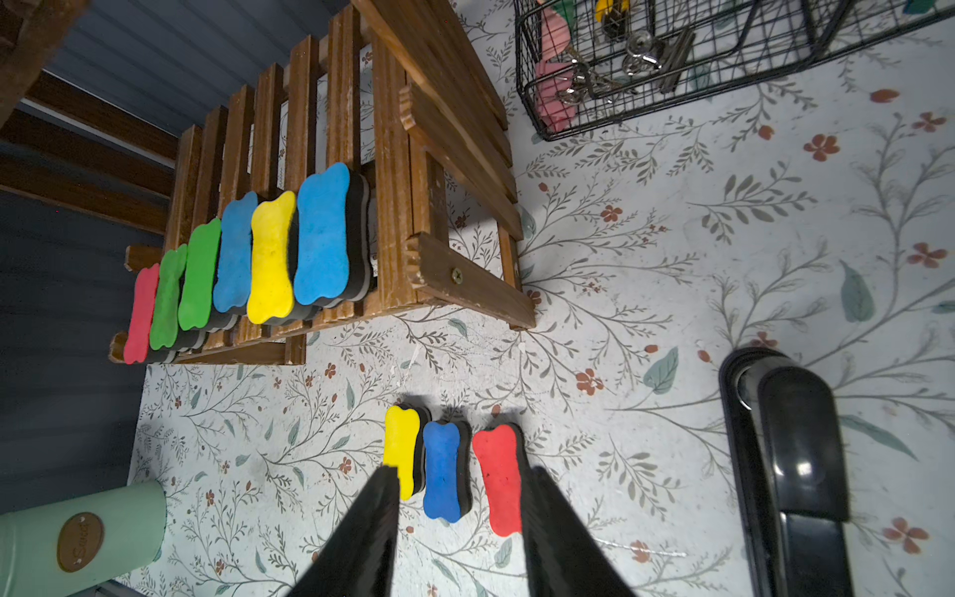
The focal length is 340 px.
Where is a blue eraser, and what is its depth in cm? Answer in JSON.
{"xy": [445, 436], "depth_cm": 28.5}
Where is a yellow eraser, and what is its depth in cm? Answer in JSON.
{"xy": [270, 299], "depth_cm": 18.8}
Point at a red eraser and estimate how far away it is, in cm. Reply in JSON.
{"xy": [499, 442], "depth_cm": 26.4}
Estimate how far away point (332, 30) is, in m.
0.24
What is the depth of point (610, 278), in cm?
27.0
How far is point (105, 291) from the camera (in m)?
0.60
